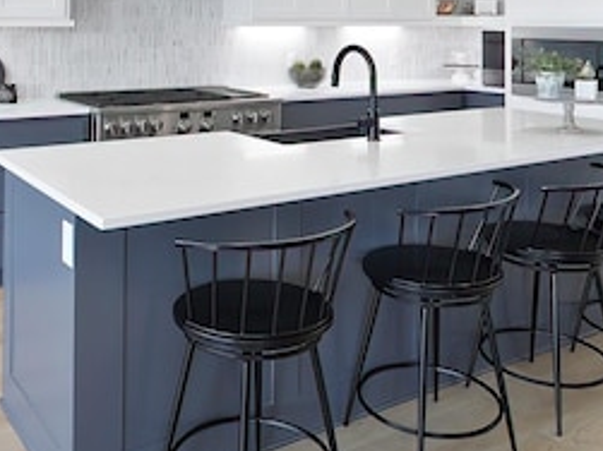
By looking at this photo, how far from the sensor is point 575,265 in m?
3.25

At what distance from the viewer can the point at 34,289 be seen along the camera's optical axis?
9.33 ft

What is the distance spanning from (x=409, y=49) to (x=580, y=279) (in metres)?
3.57

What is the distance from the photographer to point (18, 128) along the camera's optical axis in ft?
15.5

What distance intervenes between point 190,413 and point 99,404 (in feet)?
1.09

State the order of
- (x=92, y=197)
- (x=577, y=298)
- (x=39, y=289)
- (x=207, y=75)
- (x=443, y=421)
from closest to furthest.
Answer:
1. (x=92, y=197)
2. (x=39, y=289)
3. (x=443, y=421)
4. (x=577, y=298)
5. (x=207, y=75)

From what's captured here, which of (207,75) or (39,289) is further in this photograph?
(207,75)

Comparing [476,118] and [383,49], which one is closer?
[476,118]

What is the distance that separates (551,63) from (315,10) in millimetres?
2616

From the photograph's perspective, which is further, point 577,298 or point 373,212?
point 577,298

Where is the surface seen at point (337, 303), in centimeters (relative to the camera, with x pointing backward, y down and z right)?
(-316, 27, 12)

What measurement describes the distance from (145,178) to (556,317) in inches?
59.2

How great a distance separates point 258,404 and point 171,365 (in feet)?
1.04

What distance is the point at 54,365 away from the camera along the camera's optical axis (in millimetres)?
2683

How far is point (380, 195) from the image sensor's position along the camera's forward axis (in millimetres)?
3216

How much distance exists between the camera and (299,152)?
3220 millimetres

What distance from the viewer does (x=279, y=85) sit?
656cm

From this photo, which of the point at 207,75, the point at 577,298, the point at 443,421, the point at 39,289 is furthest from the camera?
the point at 207,75

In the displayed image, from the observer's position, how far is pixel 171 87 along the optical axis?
19.5 ft

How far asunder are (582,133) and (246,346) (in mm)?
2210

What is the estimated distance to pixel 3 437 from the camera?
305 centimetres

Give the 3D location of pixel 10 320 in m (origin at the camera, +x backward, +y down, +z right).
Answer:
(-3.12, 0.33, -1.02)

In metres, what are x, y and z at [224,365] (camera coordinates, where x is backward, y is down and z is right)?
(-2.84, 0.44, -0.24)
